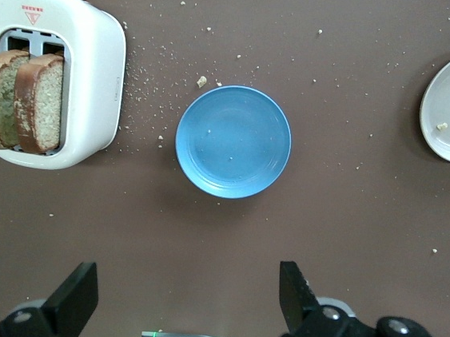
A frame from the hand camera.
With the camera held level facing north, which way from centre lies the toaster, west or east?
A. east
B. west
B

Are both of these false from the camera's view: 'the toaster is left of the gripper' and 'the gripper is right of the toaster'?
A. no
B. yes
A

